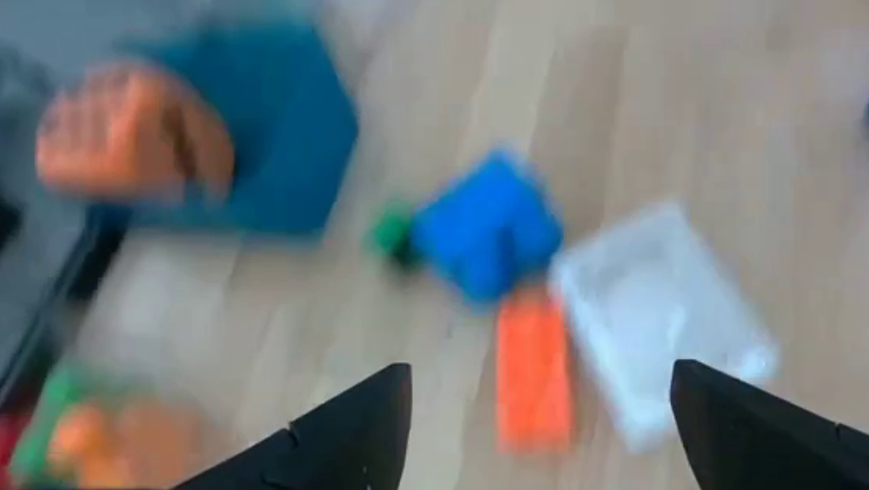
fingertip distance (the orange brick at [534, 374]) (millimeters): 122
